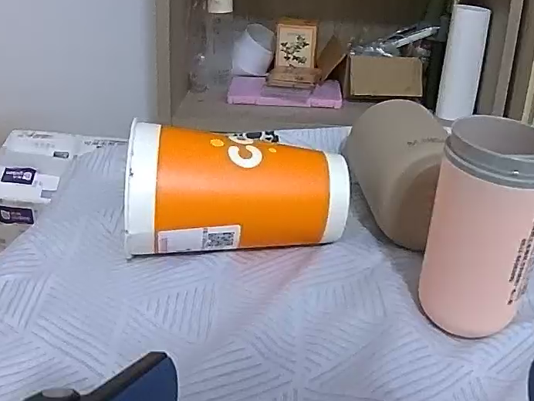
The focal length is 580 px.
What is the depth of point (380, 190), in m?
0.366
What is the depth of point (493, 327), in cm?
30.5
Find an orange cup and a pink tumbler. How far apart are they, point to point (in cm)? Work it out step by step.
Orange cup: pixel (200, 192), depth ≈ 32.0 cm
Pink tumbler: pixel (500, 171), depth ≈ 25.8 cm
Offset across the image ≈ 15.4 cm
Depth offset = 32.0 − 25.8 = 6.2 cm
Straight-line distance = √(offset across the image² + depth offset²) = √(15.4² + 6.2²) = 16.6 cm
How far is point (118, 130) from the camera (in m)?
1.148
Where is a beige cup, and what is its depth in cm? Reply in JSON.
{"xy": [393, 150], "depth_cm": 37.0}
